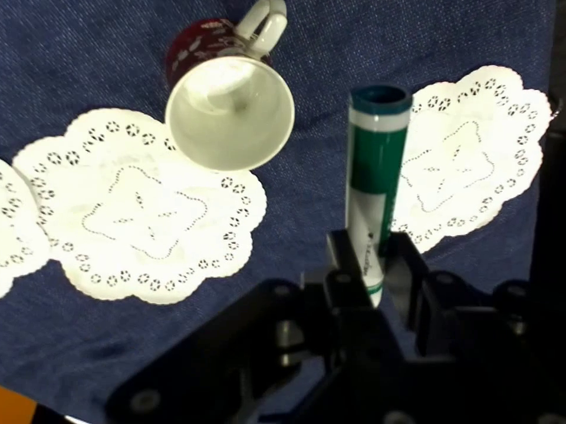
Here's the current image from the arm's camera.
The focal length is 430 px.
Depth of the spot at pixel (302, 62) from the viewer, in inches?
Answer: 15.5 inches
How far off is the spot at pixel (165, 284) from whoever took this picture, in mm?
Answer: 535 millimeters
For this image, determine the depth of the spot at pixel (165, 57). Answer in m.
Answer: 0.360 meters
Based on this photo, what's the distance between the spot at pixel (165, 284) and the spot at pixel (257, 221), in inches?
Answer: 5.6 inches
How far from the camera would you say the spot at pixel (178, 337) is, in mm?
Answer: 613 millimeters
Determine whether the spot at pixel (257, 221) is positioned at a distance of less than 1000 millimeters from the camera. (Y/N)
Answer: Y
